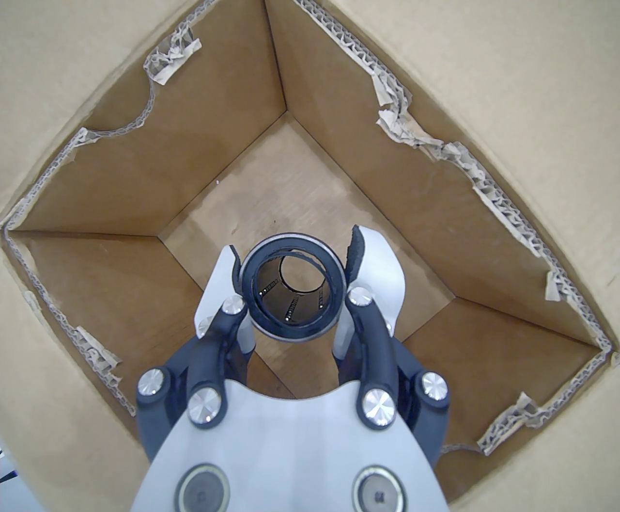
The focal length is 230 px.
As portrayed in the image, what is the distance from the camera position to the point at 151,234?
0.264 meters

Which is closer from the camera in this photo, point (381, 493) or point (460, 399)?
point (381, 493)

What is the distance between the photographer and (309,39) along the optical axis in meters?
0.131

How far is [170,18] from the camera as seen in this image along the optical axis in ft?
0.374

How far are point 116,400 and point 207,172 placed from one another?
0.209 m

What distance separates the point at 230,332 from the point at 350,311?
0.042 m

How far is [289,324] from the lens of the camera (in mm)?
104

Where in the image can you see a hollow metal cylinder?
(293, 301)

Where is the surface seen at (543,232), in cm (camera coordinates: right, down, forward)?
(11.7, -0.7, 10.3)

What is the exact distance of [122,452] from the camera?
118mm

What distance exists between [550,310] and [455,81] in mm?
141

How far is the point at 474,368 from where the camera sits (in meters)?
0.162

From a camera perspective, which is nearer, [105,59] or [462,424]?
[105,59]

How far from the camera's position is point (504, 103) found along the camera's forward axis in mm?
98

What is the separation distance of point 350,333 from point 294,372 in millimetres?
216

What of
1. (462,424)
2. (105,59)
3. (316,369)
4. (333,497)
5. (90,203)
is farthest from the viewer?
(316,369)

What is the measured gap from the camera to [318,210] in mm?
262

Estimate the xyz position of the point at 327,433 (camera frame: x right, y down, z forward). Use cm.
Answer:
(0.6, 4.4, 5.1)
